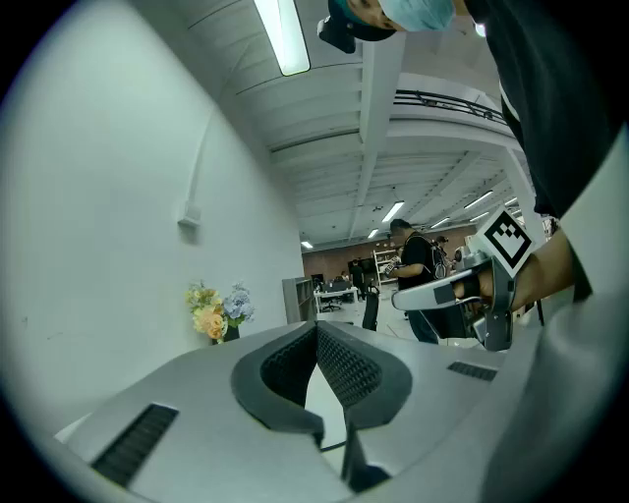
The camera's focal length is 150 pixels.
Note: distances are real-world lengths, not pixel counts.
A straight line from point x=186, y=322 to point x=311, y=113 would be 202 cm long.
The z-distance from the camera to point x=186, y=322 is 43 cm.
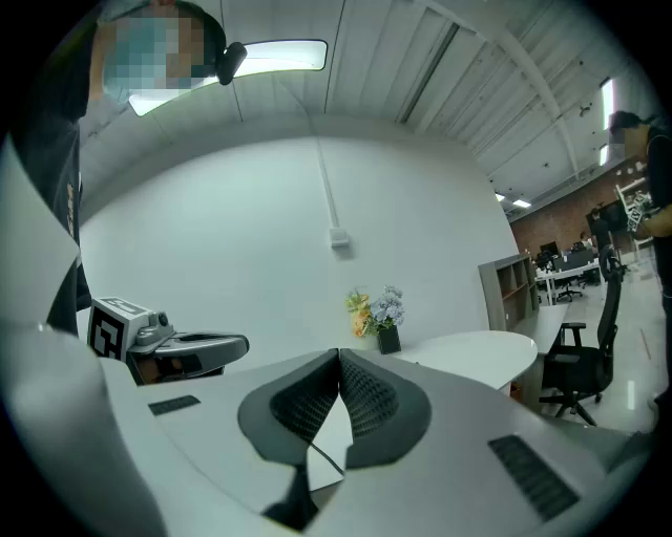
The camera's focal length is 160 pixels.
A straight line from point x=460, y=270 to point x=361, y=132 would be 137 cm long.
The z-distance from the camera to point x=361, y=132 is 112 cm.
